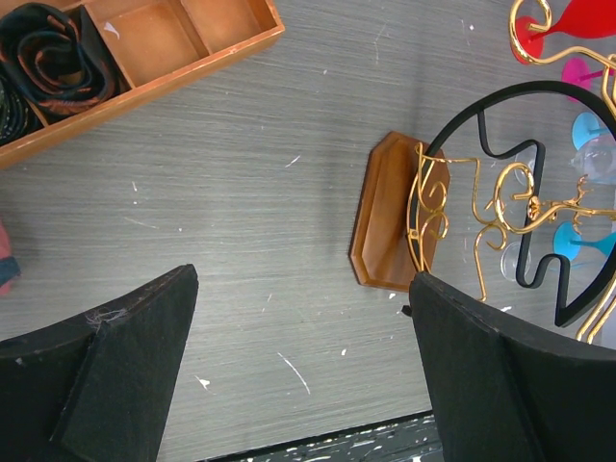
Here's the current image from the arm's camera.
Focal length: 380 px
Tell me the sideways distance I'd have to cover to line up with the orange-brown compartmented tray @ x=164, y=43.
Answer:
Seen from the wrist camera, the orange-brown compartmented tray @ x=164, y=43 is offset from the fingertips by 15.5 cm to the left.
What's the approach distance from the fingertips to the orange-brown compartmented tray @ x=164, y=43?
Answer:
The orange-brown compartmented tray @ x=164, y=43 lies ahead of the gripper tips, along the gripper axis, by 33.2 cm.
